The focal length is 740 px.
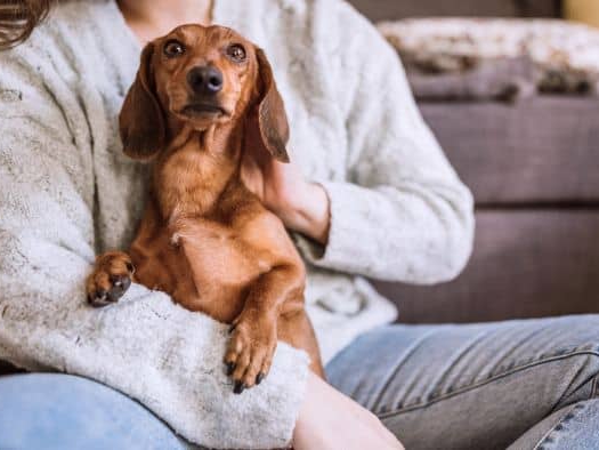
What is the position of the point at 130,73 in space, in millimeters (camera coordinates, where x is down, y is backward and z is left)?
(-214, -1045, 239)

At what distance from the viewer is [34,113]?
3.08 feet

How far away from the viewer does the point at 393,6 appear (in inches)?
93.2

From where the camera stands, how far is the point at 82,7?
1.04 metres

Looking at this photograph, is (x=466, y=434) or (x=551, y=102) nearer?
(x=466, y=434)

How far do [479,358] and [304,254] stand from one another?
29cm

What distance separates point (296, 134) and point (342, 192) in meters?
0.12

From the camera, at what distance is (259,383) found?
773 mm

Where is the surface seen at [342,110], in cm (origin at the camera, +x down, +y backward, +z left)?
(-18, -114, -7)

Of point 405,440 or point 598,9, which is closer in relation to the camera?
point 405,440

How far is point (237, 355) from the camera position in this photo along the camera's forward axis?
2.55 feet

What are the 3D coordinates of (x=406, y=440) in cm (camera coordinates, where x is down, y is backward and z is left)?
(28, -95, -14)

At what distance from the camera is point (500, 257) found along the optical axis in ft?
5.42

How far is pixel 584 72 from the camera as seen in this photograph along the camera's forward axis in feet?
5.77

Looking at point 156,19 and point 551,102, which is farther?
point 551,102

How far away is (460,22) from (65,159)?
54.0 inches

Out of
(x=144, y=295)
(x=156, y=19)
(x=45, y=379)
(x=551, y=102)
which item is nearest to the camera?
(x=45, y=379)

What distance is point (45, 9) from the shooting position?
990mm

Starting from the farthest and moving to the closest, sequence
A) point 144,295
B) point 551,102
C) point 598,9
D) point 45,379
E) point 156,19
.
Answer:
point 598,9 > point 551,102 > point 156,19 > point 144,295 > point 45,379

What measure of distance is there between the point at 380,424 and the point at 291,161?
1.20 ft

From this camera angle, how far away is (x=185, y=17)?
1.11m

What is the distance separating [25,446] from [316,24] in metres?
0.78

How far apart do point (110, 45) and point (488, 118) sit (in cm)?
87
